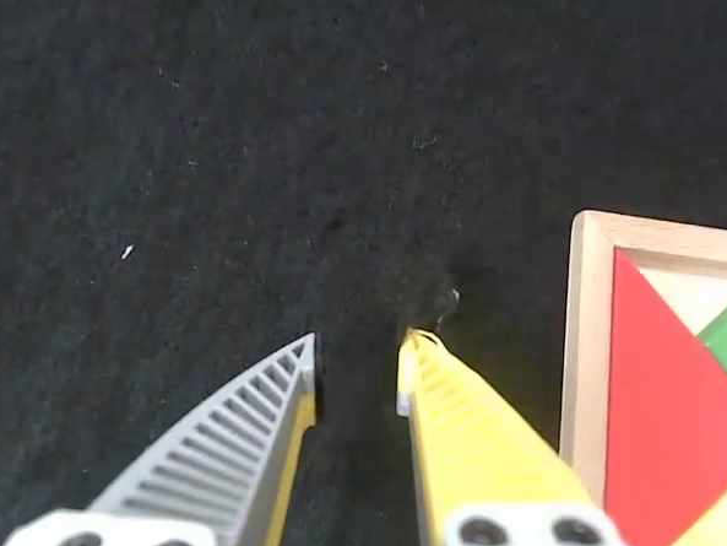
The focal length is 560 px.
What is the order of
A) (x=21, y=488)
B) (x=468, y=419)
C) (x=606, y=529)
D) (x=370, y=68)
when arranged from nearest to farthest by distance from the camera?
(x=606, y=529) < (x=468, y=419) < (x=21, y=488) < (x=370, y=68)

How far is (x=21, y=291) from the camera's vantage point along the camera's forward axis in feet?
0.492

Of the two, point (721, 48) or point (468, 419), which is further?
point (721, 48)

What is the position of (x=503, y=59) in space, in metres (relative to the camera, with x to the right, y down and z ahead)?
(0.044, -0.067, 0.176)

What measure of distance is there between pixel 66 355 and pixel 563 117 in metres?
0.160

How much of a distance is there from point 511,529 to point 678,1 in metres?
0.188

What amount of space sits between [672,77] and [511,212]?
72 millimetres

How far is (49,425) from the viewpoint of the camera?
0.474ft

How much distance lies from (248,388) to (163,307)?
2.24 inches

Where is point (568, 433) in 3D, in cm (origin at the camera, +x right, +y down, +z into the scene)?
(5.5, 4.3, 15.3)

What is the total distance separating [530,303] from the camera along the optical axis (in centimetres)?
16.2

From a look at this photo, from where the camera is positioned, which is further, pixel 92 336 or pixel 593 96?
pixel 593 96

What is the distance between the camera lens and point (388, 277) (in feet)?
0.523

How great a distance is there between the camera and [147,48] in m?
0.166

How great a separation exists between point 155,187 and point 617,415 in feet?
0.466

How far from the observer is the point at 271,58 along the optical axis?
0.555 ft

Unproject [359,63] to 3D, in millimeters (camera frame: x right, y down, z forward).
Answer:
(-1, -65, 171)

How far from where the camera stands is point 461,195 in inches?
6.54

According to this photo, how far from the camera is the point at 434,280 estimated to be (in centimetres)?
16.1

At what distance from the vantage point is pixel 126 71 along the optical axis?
164 millimetres

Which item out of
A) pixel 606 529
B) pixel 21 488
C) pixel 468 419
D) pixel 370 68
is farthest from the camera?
pixel 370 68

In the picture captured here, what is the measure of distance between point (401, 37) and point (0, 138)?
12.2 cm

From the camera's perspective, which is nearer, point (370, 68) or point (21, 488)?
point (21, 488)
